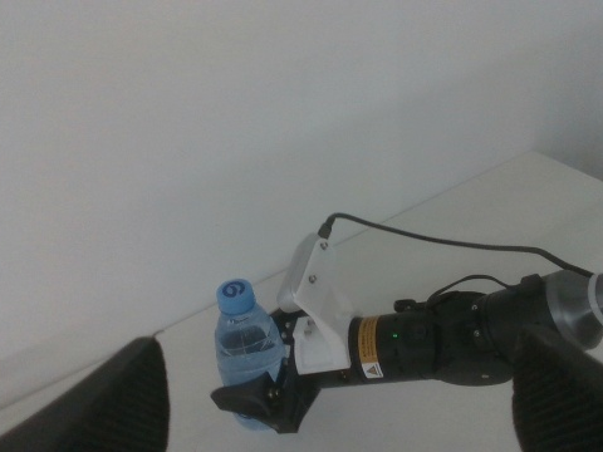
The true width of the bottle is 52 millimeters.
